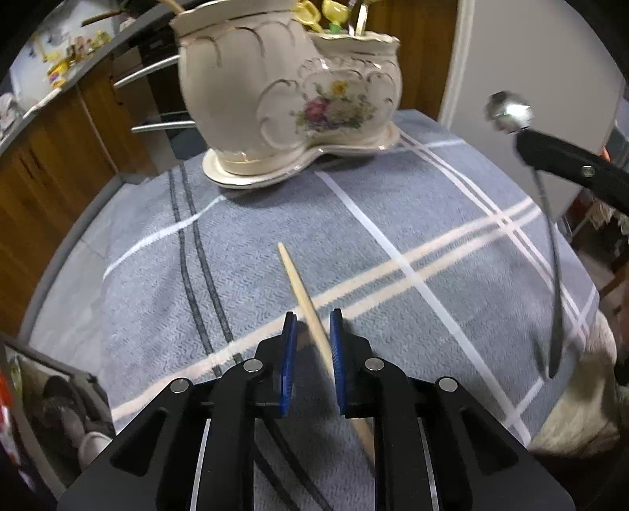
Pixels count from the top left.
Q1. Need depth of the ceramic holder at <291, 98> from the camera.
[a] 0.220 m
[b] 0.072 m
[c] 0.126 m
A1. [c] 0.126 m

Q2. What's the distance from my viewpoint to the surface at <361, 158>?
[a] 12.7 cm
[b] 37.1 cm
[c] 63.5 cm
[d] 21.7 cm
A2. [d] 21.7 cm

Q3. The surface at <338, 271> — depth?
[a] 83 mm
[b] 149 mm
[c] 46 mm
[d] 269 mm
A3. [b] 149 mm

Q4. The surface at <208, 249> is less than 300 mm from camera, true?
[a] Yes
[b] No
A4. [a] Yes

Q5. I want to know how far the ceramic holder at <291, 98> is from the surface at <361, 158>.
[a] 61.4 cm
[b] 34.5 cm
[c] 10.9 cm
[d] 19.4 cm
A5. [c] 10.9 cm

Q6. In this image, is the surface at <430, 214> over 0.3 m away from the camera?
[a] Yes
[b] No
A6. [b] No

